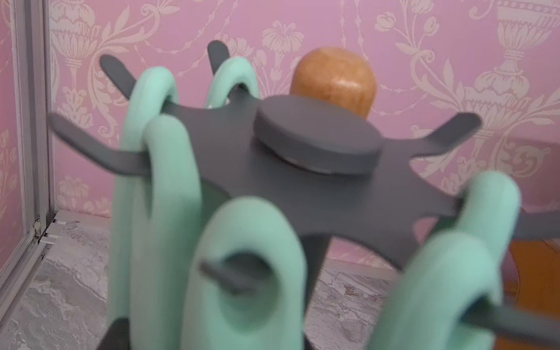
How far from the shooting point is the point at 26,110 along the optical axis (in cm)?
52.4

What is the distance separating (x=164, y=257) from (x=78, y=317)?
0.50 m

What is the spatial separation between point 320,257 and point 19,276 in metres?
0.58

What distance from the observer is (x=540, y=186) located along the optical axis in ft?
2.16

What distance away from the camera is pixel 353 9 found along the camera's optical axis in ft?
1.69

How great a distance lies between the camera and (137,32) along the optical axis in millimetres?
512

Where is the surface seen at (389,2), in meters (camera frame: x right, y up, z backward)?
(0.128, 0.196, -0.512)

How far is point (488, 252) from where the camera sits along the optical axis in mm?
75

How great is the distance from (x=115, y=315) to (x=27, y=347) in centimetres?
46.0

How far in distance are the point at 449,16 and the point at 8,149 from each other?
58.5 cm

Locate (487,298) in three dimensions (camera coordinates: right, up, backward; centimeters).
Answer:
(3.0, -1.6, -7.5)

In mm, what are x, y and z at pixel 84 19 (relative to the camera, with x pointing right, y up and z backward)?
(-256, 189, -498)

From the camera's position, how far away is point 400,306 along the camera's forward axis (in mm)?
73

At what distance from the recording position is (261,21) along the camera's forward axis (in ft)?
1.69

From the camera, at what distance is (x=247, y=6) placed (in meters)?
0.50

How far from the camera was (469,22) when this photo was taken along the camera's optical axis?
0.53 meters

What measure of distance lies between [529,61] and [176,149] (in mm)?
593
